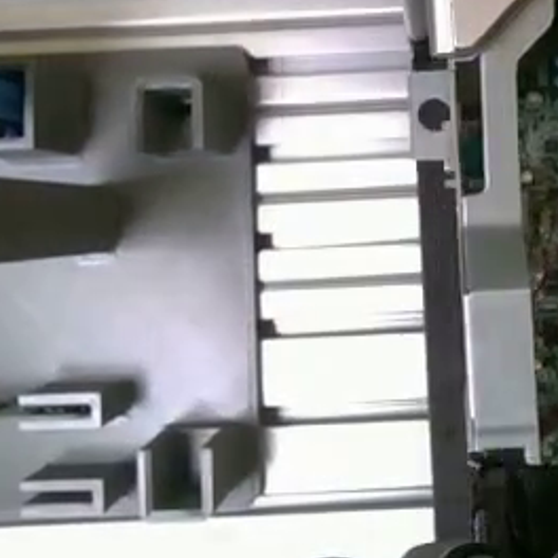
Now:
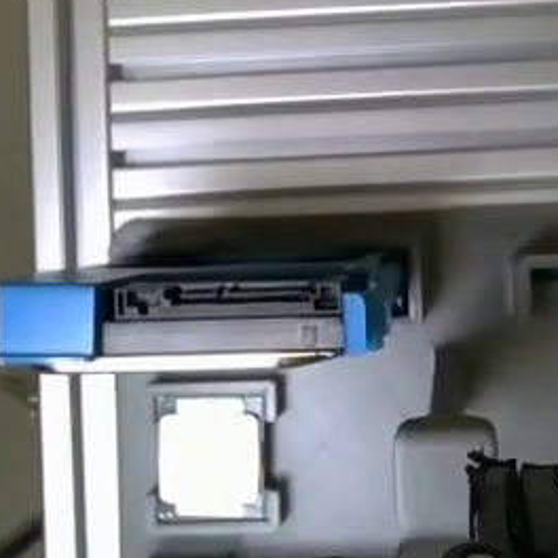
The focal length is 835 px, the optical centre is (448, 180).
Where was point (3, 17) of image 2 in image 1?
out of view
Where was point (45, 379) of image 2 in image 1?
out of view
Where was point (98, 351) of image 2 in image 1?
out of view
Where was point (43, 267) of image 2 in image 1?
out of view
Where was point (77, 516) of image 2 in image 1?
out of view
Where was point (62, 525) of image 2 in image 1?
out of view
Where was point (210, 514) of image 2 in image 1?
out of view
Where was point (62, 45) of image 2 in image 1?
out of view
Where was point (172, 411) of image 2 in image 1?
out of view
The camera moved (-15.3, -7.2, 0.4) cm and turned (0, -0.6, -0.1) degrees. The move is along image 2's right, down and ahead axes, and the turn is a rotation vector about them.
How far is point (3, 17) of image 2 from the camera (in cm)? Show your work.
In image 1: out of view, so can't triangulate
Depth by eye ≈ 125.1 cm
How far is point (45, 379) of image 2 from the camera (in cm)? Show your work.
In image 1: out of view, so can't triangulate
Depth by eye ≈ 37.5 cm
